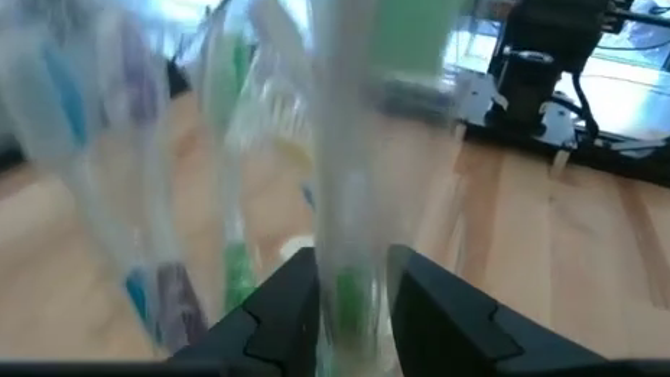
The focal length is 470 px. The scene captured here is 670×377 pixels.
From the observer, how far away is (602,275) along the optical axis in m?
0.344

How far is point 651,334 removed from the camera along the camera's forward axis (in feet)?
0.977

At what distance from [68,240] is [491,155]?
398 mm

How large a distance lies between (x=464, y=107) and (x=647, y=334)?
301mm

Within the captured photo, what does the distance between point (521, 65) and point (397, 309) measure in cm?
46.4

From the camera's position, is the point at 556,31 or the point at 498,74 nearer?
the point at 556,31

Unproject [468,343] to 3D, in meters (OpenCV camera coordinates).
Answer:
(0.018, 0.021, 0.065)

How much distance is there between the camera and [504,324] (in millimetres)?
69

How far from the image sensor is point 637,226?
0.410m

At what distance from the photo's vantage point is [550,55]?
0.481m

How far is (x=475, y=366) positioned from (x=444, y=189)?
14.34 inches

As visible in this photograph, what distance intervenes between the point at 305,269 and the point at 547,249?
31.9cm

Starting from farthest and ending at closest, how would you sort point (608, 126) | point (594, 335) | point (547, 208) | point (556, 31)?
point (608, 126) → point (556, 31) → point (547, 208) → point (594, 335)

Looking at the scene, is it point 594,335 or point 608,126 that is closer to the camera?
point 594,335

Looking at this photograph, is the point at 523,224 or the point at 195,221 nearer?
the point at 195,221

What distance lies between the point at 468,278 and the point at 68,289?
0.248m

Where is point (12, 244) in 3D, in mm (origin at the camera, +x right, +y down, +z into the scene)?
(-202, 35, 282)

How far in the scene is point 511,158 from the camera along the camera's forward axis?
495 mm

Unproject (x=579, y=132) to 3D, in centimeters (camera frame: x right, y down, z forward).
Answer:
(26.5, -6.1, 51.5)

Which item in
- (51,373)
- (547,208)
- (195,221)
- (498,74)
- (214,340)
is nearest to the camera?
(51,373)

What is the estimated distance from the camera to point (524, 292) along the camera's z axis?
12.36 inches

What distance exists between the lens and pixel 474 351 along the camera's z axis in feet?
0.206

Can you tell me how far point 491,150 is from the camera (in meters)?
0.503
